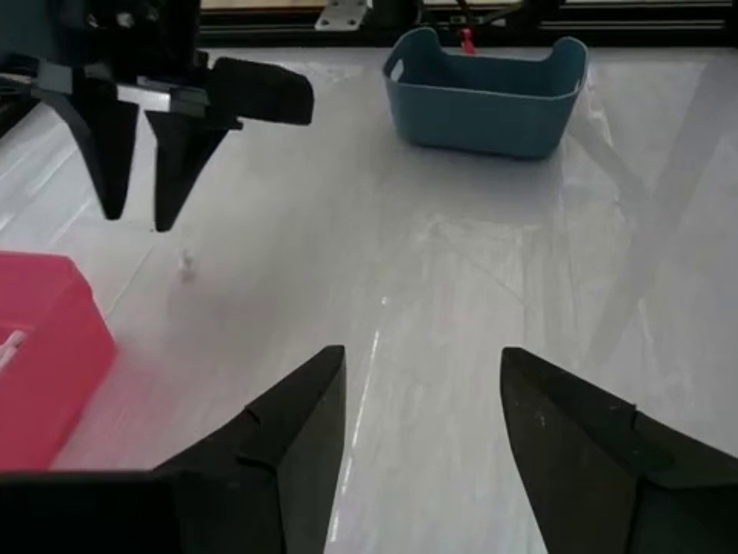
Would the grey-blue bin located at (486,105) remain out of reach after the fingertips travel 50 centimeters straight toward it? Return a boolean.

False

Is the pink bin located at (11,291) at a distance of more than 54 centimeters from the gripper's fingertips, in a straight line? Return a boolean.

False

